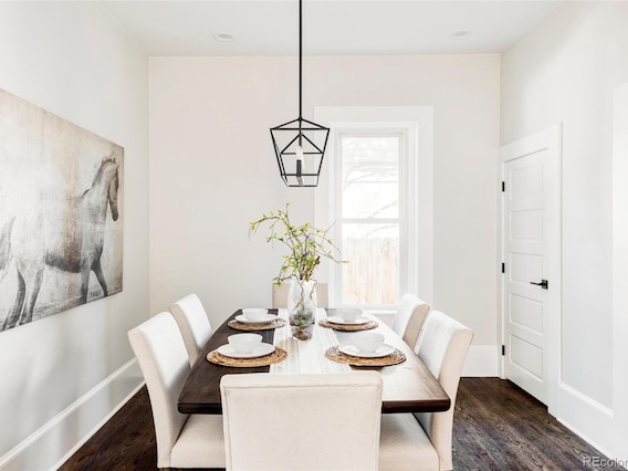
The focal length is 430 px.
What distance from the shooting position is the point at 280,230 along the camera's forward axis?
3901 mm

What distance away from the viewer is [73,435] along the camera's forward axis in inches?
98.5

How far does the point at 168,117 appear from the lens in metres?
3.85

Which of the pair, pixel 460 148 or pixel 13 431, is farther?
pixel 460 148

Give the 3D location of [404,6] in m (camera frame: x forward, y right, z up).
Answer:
(3.00, 0.62, 1.58)

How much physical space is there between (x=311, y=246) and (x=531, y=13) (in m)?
2.44

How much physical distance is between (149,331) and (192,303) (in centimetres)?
79

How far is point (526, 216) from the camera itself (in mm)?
3433

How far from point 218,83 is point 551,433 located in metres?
3.68

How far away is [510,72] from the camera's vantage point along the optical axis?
3.70 metres

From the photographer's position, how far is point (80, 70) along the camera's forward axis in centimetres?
262

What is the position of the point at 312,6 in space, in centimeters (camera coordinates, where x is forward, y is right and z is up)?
(298, -1, 158)

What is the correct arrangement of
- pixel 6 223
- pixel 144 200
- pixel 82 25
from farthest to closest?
pixel 144 200, pixel 82 25, pixel 6 223

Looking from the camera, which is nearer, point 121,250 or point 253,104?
point 121,250

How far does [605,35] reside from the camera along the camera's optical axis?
8.47ft

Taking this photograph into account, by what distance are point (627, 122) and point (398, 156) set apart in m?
1.92

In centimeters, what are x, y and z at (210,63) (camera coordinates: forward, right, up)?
(384, -93, 154)

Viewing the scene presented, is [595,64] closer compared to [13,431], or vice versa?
[13,431]

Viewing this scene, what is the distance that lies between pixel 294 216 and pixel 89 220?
1.73 meters

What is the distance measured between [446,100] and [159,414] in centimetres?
342

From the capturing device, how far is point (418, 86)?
12.7 ft

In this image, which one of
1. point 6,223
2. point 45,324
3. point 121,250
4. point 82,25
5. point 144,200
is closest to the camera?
point 6,223

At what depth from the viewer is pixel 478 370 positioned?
3.86m
